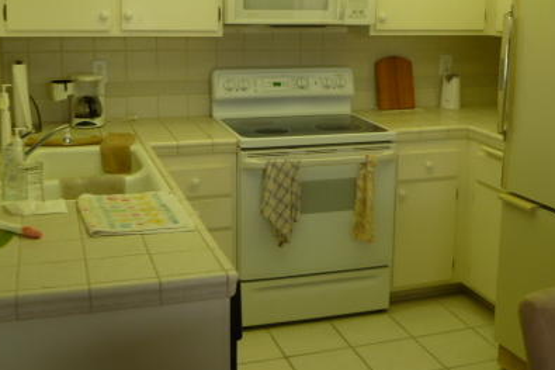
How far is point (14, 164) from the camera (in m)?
2.19
